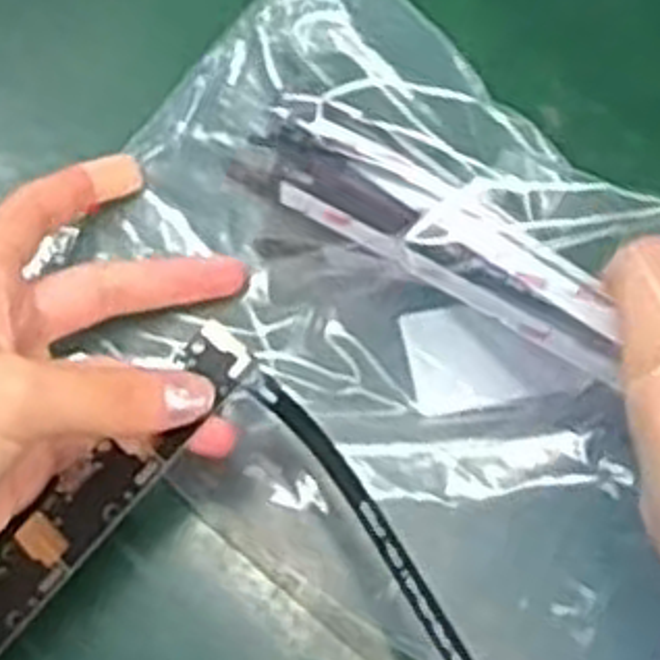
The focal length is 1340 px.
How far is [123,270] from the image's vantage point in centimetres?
37.8

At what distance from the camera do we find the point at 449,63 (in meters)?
0.377

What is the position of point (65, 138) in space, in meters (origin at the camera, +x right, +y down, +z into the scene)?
(-0.082, -0.059, 0.411)

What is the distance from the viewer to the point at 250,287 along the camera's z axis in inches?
15.54

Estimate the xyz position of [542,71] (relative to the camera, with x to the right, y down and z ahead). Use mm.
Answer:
(67, -81, 419)

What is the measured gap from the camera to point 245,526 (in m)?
0.369

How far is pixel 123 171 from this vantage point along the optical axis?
1.303 feet

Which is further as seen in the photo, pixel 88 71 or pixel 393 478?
pixel 88 71

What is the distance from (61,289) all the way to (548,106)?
159 millimetres

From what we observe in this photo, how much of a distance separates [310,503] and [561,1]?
7.16 inches

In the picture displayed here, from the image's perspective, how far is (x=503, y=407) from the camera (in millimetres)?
372

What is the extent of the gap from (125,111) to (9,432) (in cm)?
14.0

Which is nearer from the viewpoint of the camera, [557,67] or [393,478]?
[393,478]

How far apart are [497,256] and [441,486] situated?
0.065 m

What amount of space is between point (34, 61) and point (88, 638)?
17.9cm

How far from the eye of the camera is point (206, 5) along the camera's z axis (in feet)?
1.392

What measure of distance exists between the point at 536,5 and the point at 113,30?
135 mm

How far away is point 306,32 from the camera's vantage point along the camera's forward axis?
1.271 ft

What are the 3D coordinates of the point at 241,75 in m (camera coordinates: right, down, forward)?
(-0.026, -0.075, 0.393)

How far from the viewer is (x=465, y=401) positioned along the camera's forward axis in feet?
1.232
